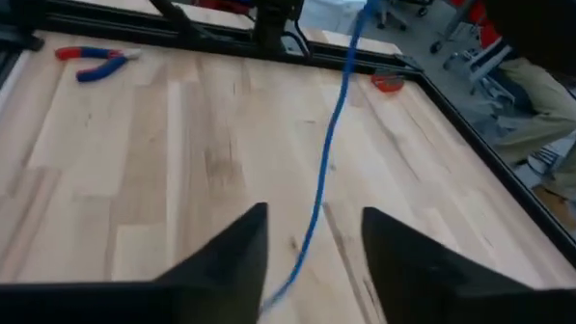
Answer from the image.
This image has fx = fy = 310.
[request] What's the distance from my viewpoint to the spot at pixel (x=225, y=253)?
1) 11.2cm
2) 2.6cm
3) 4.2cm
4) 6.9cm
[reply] 4
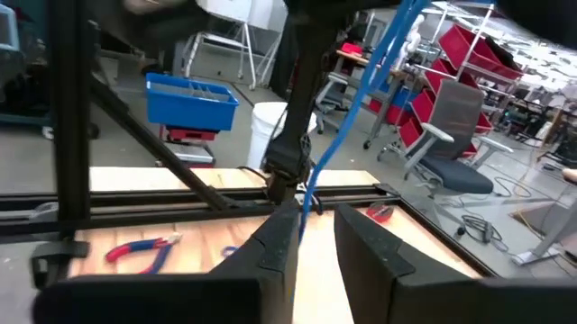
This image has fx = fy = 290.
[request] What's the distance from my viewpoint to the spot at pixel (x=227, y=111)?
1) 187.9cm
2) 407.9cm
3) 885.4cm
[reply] 1
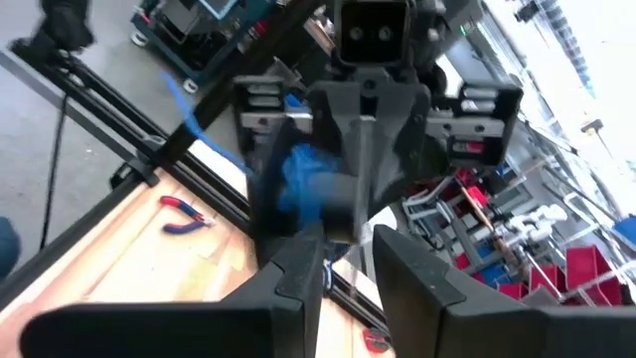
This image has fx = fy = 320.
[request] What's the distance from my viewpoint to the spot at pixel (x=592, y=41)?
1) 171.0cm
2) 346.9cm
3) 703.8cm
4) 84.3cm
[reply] 2
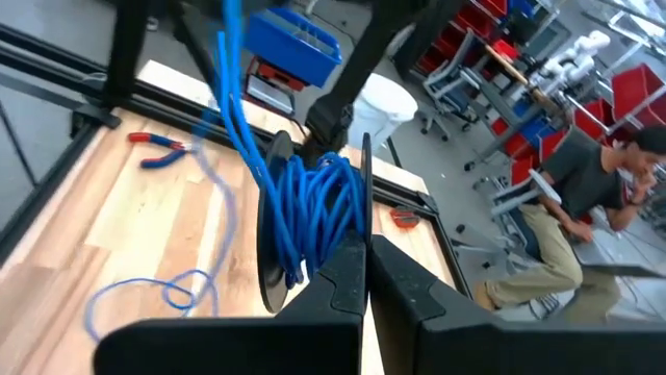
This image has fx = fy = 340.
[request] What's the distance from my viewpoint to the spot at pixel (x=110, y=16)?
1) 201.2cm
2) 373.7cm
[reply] 1
